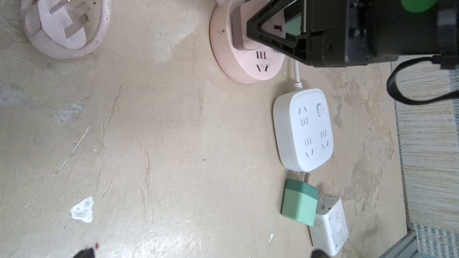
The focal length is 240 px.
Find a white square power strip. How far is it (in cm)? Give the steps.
Position in the image: (301, 110)
Opposite edges: (297, 91), (309, 170)
Size in pixels = sqrt((309 - 297)**2 + (170 - 91)**2) = 80 px
Real size ~ 9.8 cm
Depth = focal length * real size / size in pixels = 240 * 9.8 / 80 = 29.4 cm
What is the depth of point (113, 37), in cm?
20.9
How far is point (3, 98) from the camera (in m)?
0.162
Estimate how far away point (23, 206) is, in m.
0.162
